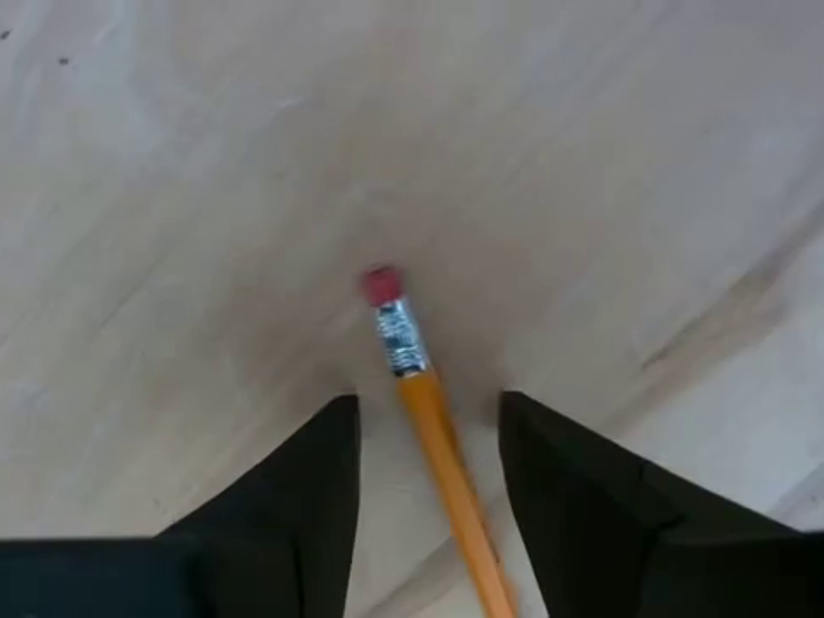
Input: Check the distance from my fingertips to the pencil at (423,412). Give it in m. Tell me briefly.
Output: Measured from the fingertips, the pencil at (423,412) is 0.006 metres away.
